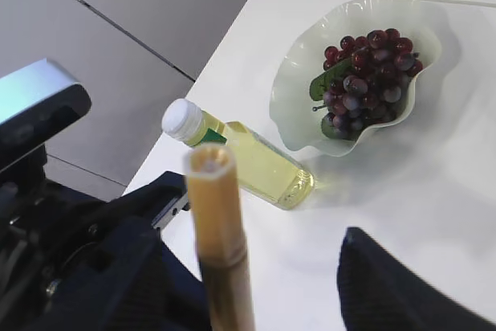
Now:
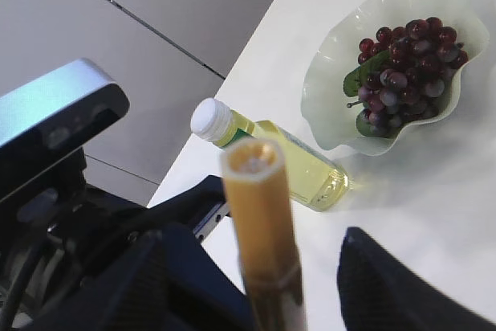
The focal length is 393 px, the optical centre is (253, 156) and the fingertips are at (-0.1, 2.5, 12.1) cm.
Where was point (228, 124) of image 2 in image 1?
[199, 124]
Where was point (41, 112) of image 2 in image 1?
[9, 110]
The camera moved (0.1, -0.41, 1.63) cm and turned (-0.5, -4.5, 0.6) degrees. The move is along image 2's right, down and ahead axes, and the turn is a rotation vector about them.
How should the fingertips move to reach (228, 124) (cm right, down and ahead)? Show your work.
In image 1: (199, 124)
Lens distortion: small
Corrected for the turn = (199, 124) rotated by (0.5, 4.5, -0.6) degrees = (230, 121)
Shift in y = 121 - 124 = -3 px, too small to triangulate
Depth by eye ≈ 37.9 cm
Right of the camera = (x - centre x) · depth / focal length = (228 - 253) · 37.9 / 393 = -2.4 cm
Down from the camera = (y - centre y) · depth / focal length = (124 - 156) · 37.9 / 393 = -3.1 cm
From the fingertips = (right, down, depth) - fingertips = (-2.4, -3.1, 37.9) - (-0.1, 2.5, 12.1) = (-2.3, -5.6, 25.8) cm
Between the fingers? no
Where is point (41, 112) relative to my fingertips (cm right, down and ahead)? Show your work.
In image 1: (9, 110)
Lens distortion: small
Corrected for the turn = (9, 110) rotated by (0.5, 4.5, -0.6) degrees = (49, 111)
Shift in x = 49 - 41 = 8 px, too small to triangulate
Depth by eye ≈ 16.4 cm
Right of the camera = (x - centre x) · depth / focal length = (41 - 253) · 16.4 / 393 = -8.8 cm
Down from the camera = (y - centre y) · depth / focal length = (112 - 156) · 16.4 / 393 = -1.8 cm
From the fingertips = (right, down, depth) - fingertips = (-8.8, -1.8, 16.4) - (-0.1, 2.5, 12.1) = (-8.7, -4.3, 4.3) cm
Between the fingers? no
